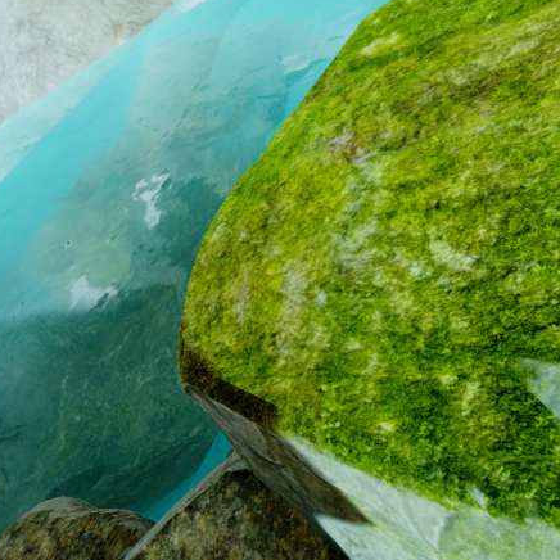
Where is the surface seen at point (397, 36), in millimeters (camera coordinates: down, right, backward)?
(-1537, 748, -2623)

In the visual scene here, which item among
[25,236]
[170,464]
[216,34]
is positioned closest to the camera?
[170,464]

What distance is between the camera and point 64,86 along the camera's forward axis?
34.1 meters

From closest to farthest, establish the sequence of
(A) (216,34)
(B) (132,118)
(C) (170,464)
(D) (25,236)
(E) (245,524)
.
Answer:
1. (E) (245,524)
2. (C) (170,464)
3. (D) (25,236)
4. (B) (132,118)
5. (A) (216,34)

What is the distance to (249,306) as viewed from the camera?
1651 mm

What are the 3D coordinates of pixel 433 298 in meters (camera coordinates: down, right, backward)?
(0.06, 0.49, -1.29)

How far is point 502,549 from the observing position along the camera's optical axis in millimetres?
1073

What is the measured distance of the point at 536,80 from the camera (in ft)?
4.62

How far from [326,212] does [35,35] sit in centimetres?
4316

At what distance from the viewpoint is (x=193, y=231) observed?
76.3 ft

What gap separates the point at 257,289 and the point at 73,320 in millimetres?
22779

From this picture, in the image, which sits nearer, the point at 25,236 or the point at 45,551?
the point at 45,551

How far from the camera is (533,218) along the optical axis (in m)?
1.19

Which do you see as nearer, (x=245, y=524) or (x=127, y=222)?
(x=245, y=524)

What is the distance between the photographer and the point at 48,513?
4222 mm

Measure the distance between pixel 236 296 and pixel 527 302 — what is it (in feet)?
3.43

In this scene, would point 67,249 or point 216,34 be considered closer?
point 67,249

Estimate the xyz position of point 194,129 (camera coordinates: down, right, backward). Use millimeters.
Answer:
(-10023, -5645, -27951)

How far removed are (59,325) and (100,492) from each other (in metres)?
12.2

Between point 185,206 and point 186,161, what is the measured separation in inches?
111

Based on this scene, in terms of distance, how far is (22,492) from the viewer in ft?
51.2

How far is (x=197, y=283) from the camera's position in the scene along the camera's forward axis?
1875 mm

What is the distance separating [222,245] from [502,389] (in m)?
1.25
